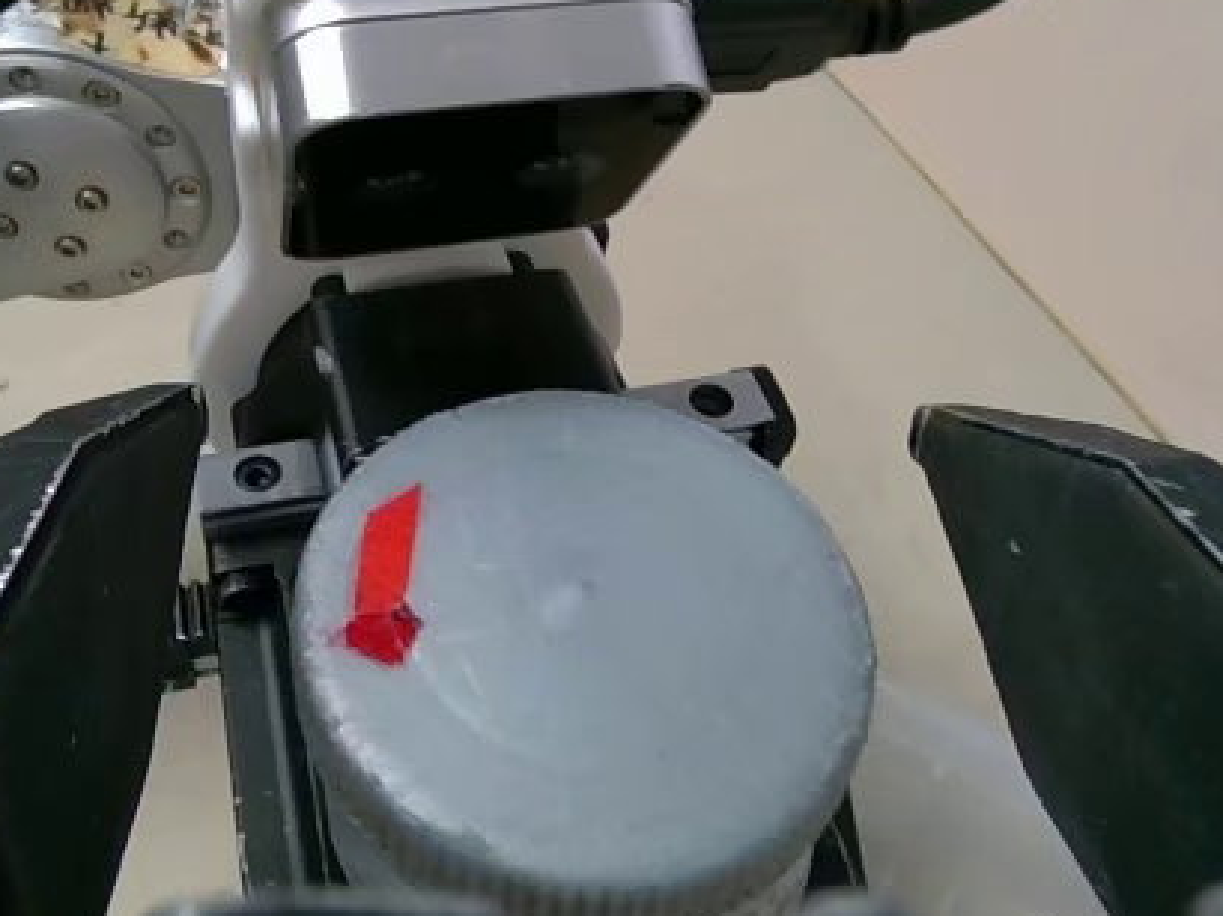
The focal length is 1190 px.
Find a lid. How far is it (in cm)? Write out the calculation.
Pixel: (577, 625)
Opposite edges: (299, 574), (856, 762)
Size in the image = sqrt((856 - 299)^2 + (762 - 574)^2) = 588 px
Real size: about 4.6 cm
Depth = focal length * real size / size in the image = 1190 * 4.6 / 588 = 9.3 cm
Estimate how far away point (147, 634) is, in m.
0.09
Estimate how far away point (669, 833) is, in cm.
8.2
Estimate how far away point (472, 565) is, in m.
0.10
